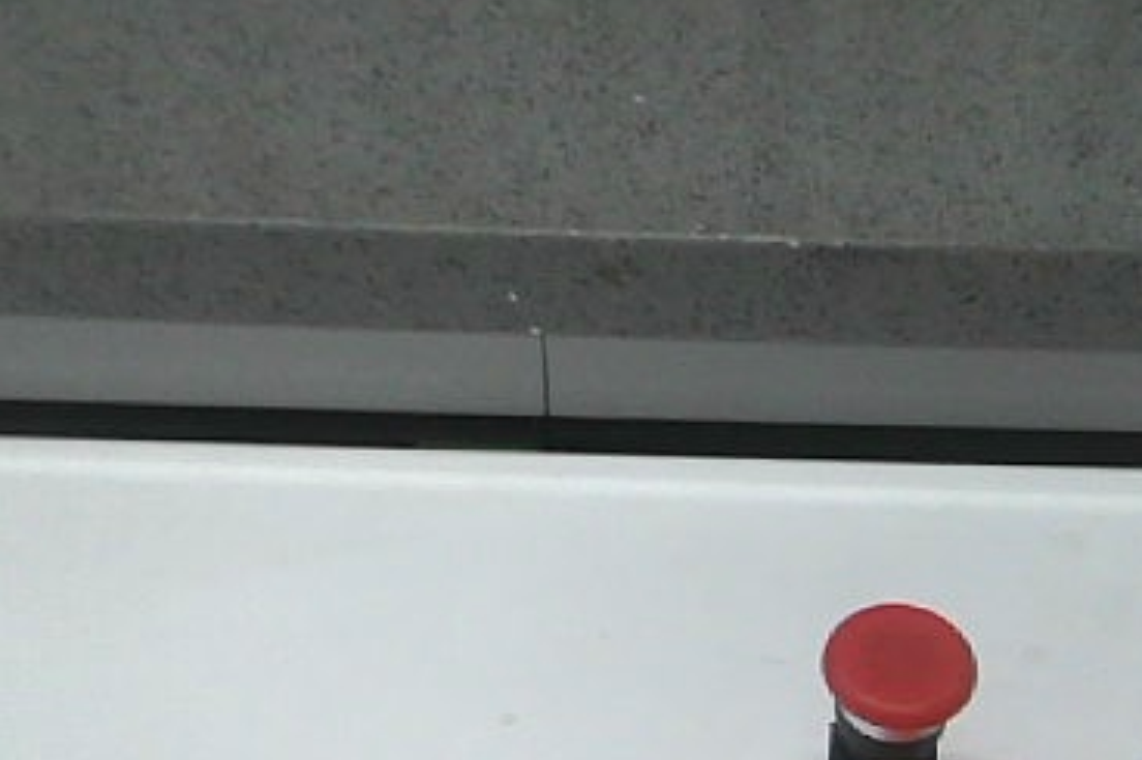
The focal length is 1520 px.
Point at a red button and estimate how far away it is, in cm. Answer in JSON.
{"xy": [895, 659], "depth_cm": 37.9}
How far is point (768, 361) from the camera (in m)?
0.514
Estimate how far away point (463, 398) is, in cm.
53.3
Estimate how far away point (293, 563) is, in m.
0.497
